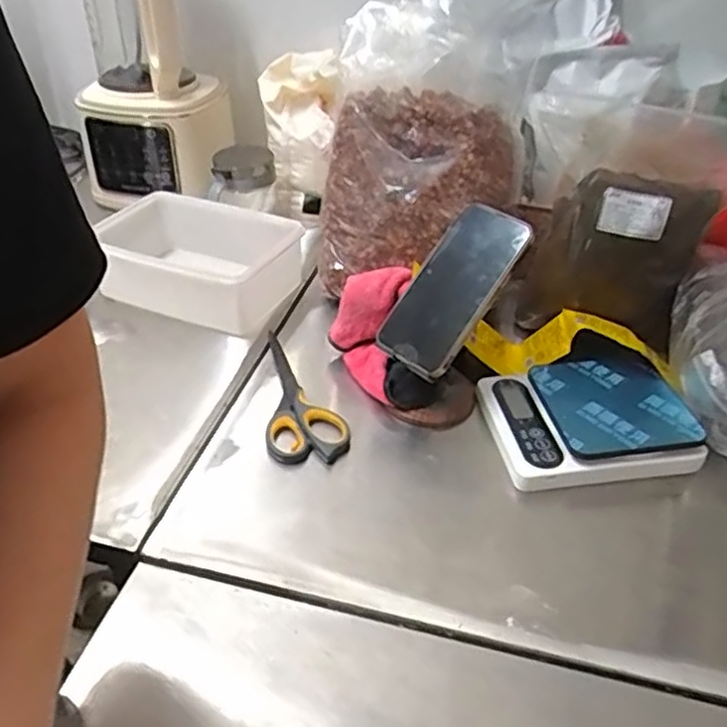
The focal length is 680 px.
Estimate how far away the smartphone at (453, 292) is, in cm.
61.8
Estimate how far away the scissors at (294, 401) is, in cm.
65.8
